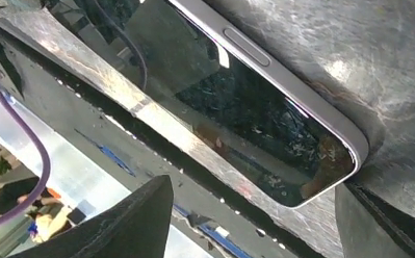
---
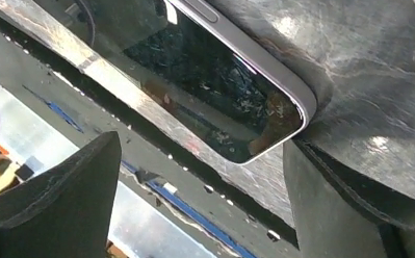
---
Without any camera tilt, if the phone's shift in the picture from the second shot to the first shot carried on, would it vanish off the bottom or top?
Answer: bottom
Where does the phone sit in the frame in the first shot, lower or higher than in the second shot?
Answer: lower
